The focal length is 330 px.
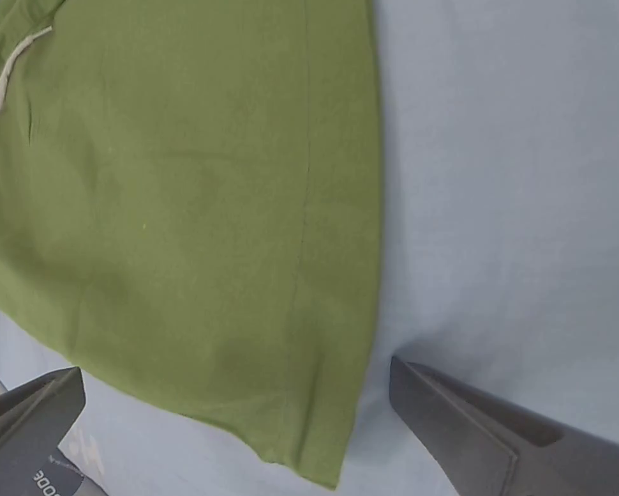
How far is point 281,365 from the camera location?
0.340ft

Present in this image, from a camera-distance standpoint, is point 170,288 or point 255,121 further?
point 170,288

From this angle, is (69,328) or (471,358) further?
(69,328)

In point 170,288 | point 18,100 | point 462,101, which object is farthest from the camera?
point 18,100

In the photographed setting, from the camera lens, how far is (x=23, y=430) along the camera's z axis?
0.157ft

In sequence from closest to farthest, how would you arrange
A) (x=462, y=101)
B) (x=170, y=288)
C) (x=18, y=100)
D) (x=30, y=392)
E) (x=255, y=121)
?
(x=30, y=392) < (x=462, y=101) < (x=255, y=121) < (x=170, y=288) < (x=18, y=100)

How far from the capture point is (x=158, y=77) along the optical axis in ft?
0.399

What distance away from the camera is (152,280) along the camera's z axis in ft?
0.422

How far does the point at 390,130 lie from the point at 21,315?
236 millimetres

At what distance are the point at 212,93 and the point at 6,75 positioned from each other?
25.7cm

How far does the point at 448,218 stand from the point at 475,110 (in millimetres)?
29

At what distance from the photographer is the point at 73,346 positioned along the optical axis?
0.437 ft

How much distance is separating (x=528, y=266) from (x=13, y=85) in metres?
0.351

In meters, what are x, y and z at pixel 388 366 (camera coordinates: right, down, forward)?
(0.023, 0.034, 0.094)

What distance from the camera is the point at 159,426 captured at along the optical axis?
0.460ft

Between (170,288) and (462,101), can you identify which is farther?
(170,288)

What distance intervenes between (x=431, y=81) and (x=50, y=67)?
24.1cm

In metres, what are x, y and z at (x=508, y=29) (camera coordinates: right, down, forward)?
(0.057, -0.055, 0.074)

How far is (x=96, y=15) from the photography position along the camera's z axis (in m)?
0.139

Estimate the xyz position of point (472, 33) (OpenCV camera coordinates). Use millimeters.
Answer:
(48, -56, 78)

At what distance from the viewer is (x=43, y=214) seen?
0.562 feet

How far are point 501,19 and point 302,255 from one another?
0.289 ft

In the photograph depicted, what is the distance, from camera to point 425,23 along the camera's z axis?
0.083 meters
